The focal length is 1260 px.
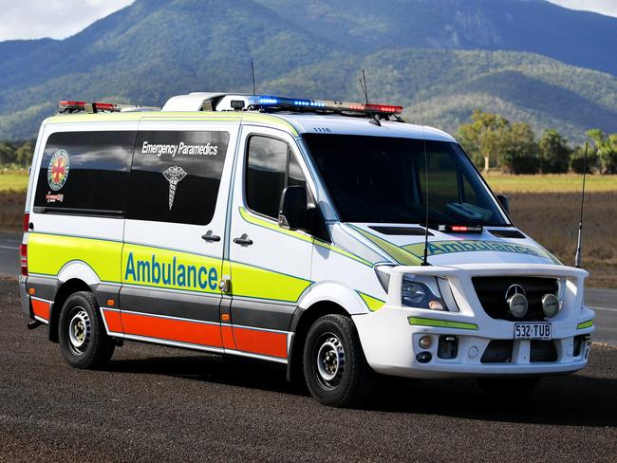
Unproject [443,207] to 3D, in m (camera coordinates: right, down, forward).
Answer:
(1.04, -0.19, 9.66)

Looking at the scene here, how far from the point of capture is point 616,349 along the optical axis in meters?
13.1

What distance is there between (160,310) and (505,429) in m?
3.28

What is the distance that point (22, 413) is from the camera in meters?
8.38

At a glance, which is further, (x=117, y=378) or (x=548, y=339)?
(x=117, y=378)

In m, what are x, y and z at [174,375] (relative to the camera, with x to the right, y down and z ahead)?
(-1.14, 1.22, 10.67)

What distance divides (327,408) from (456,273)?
4.35ft

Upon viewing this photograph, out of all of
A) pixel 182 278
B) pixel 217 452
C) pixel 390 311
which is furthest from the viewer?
pixel 182 278

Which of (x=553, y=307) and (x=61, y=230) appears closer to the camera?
(x=553, y=307)

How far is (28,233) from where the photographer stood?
462 inches

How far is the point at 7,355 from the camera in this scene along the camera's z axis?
11.4 m

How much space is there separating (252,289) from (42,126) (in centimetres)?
323

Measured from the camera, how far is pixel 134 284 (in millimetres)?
10547

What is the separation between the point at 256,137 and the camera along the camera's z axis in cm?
981

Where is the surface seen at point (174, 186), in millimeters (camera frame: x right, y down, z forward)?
(-1100, -369, 10328)

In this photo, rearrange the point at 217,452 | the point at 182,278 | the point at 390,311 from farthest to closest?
the point at 182,278, the point at 390,311, the point at 217,452

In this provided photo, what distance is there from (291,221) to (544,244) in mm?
23473

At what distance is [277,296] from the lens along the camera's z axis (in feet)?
30.7

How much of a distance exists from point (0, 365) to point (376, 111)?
383 centimetres

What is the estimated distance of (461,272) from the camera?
335 inches

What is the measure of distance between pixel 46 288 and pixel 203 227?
7.16 feet

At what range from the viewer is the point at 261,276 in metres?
9.49
